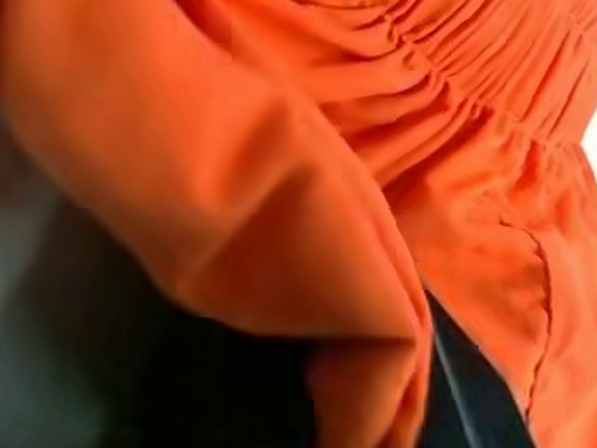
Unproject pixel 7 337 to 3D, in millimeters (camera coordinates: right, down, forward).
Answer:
(-30, 12, 69)

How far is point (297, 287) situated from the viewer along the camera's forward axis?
0.061 meters

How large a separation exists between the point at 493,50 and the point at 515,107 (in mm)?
12

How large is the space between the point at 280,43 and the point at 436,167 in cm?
3.5

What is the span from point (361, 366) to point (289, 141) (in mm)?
21

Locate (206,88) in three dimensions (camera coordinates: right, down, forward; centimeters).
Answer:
(-0.8, -1.2, 5.7)

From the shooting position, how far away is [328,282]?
0.061 metres

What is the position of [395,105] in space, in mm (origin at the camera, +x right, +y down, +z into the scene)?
(13, -16, 94)

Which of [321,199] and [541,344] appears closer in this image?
[321,199]

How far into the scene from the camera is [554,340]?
0.377ft

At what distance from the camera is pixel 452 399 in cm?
6.3

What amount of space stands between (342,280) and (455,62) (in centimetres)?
5.3

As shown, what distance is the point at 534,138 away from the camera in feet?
0.396

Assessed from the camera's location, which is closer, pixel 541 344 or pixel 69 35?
pixel 69 35

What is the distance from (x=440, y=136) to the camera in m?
0.102

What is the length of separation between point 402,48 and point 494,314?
0.141ft

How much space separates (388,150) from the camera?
95 millimetres

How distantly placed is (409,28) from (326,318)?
4.9 centimetres

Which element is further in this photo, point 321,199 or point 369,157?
point 369,157

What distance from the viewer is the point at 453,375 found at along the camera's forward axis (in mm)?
65

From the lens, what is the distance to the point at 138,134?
0.180 ft
